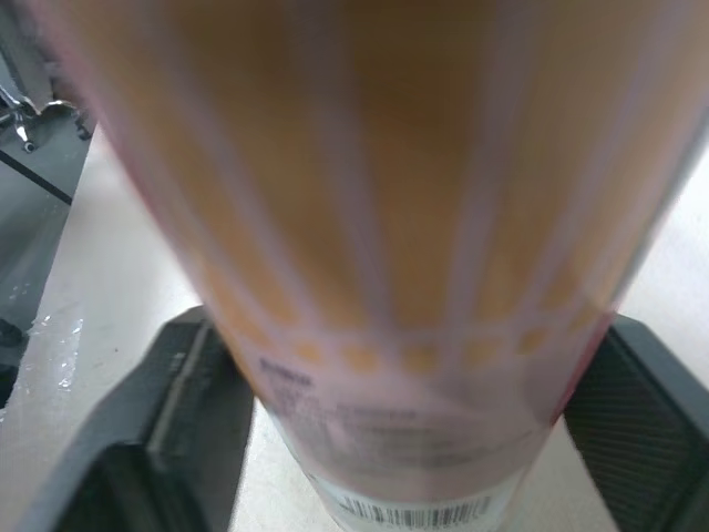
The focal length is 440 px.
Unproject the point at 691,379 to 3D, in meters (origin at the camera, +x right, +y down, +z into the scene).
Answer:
(0.048, 0.016, 0.061)

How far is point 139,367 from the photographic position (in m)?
0.061

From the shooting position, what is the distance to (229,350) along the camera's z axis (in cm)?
6.1

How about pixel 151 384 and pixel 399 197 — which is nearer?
pixel 399 197

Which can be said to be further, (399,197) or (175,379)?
(175,379)

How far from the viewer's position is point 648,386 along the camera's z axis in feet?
0.198

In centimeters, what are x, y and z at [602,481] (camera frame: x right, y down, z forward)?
(3.8, 3.3, 6.6)

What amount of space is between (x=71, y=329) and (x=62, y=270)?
0.122 feet

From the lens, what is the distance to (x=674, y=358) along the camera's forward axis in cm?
6.4

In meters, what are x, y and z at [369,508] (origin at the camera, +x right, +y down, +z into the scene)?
(0.003, 0.036, 0.065)

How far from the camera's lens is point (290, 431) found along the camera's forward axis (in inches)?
2.46

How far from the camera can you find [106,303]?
16.9cm

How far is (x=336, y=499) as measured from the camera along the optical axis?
0.225ft

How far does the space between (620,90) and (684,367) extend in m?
0.047

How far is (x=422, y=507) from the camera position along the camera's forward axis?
0.063 m

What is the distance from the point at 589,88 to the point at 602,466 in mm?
58

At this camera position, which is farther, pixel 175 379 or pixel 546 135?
pixel 175 379

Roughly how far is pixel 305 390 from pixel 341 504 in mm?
27

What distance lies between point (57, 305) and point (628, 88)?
0.197 meters

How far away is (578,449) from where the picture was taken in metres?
0.070
